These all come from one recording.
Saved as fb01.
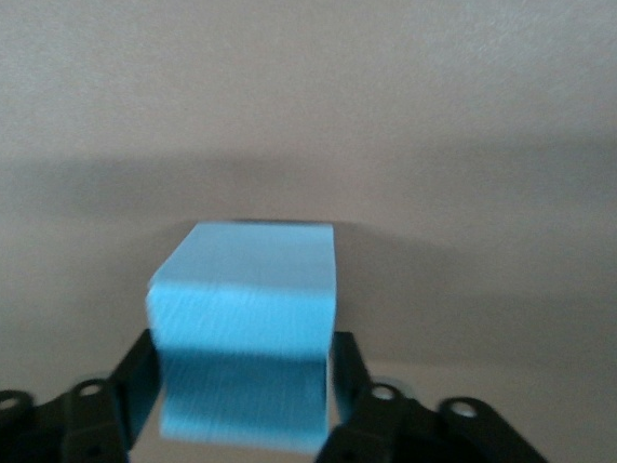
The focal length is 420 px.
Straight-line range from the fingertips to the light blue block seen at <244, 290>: five centimetres.
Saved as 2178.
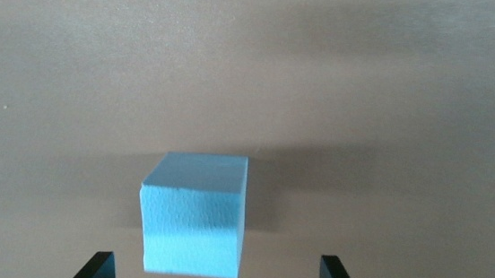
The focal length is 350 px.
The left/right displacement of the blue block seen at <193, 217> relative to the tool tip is two centimetres left.
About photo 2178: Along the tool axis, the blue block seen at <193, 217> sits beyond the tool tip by five centimetres.
